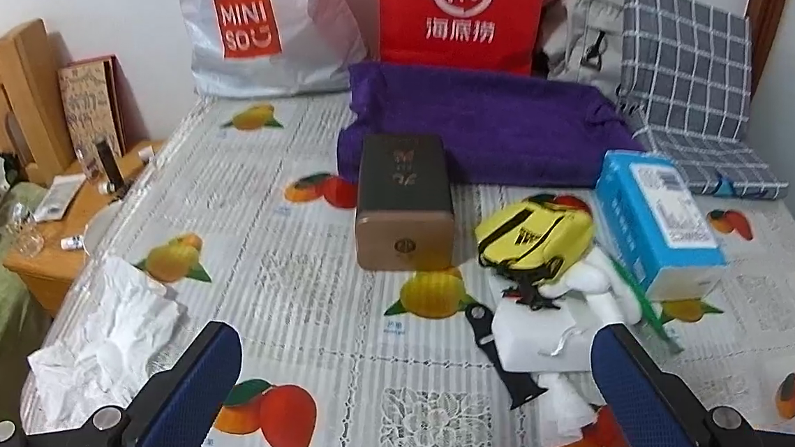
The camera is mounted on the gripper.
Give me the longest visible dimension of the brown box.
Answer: 13.1 cm
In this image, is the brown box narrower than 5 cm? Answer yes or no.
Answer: No
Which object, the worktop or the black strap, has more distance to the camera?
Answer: The worktop
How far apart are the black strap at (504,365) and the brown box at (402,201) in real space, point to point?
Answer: 15.1 cm
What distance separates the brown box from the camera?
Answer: 34.7 cm
